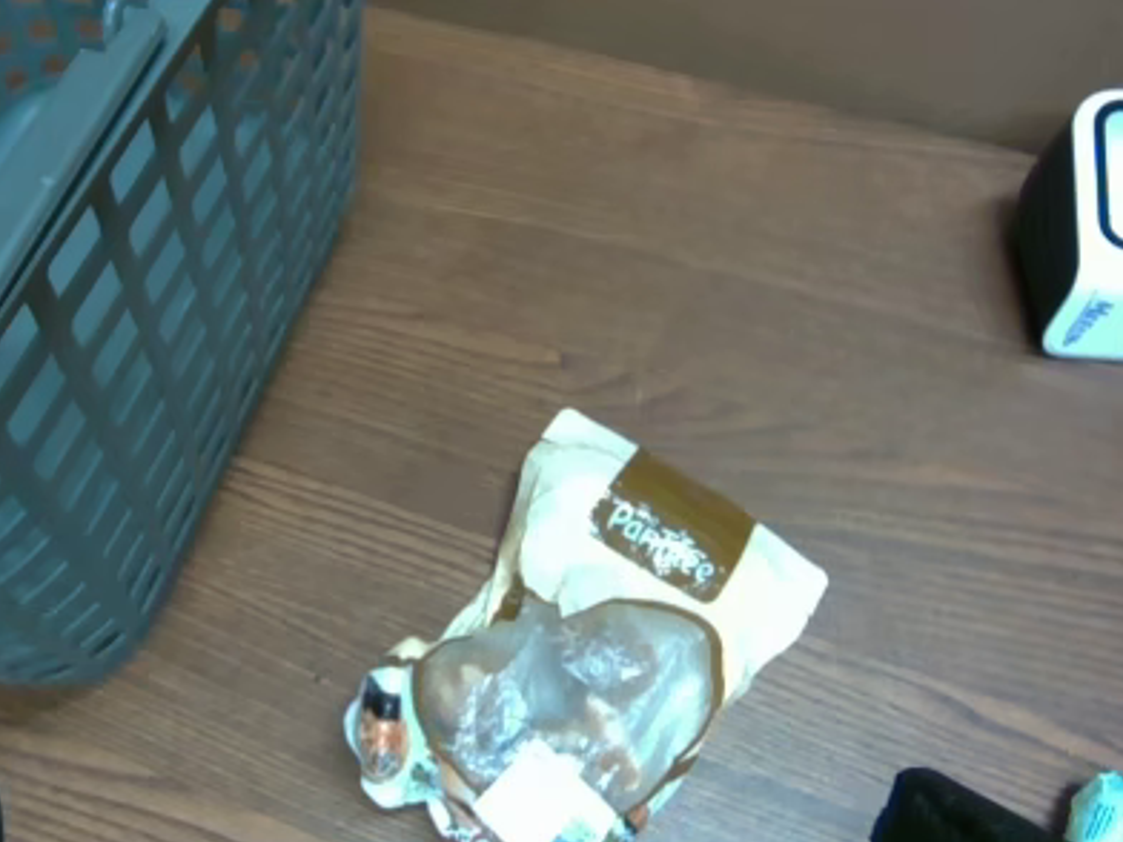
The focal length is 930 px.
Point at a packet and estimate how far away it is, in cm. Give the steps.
Position in the image: (528, 723)
Edge pixels: (456, 617), (684, 772)
Apparent span = sqrt((684 - 456)**2 + (772 - 617)**2) = 276 px
Actual span ~ 12.2 cm
Distance = focal length * actual span / apparent span = 930 * 12.2 / 276 = 41.1 cm
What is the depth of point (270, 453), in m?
0.494
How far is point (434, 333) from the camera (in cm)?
52.9
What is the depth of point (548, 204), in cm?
57.5
